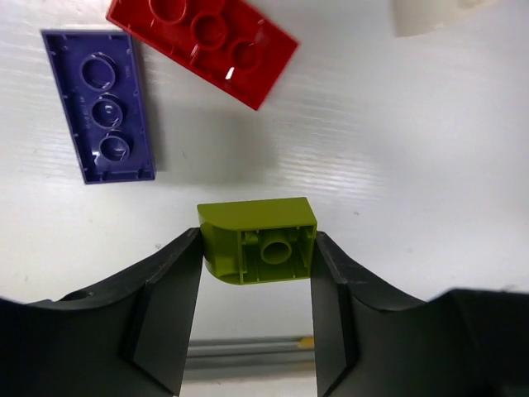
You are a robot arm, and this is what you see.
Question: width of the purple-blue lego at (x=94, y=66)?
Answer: The purple-blue lego at (x=94, y=66) is roughly 3.1 cm across.

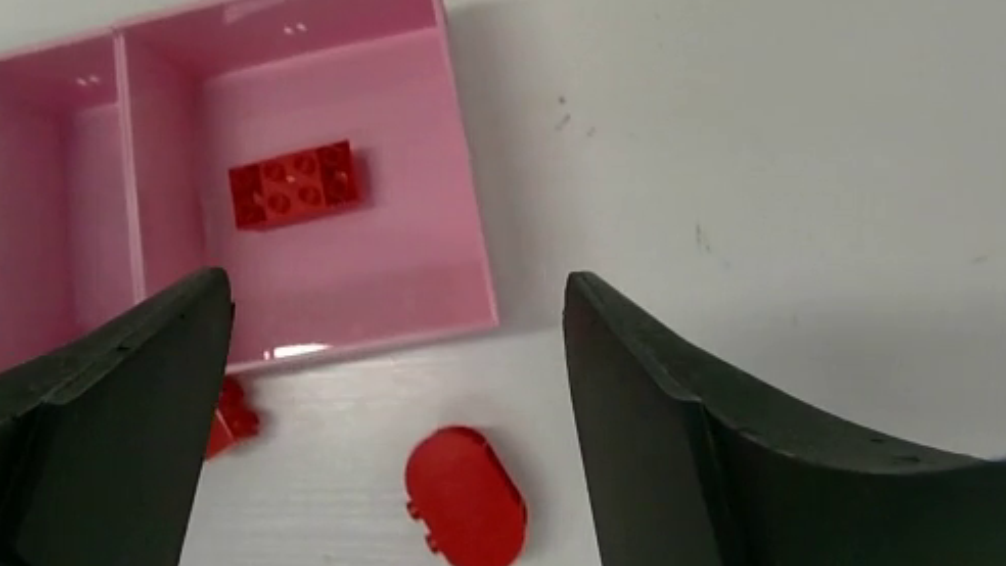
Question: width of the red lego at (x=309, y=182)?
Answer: The red lego at (x=309, y=182) is roughly 3.2 cm across.

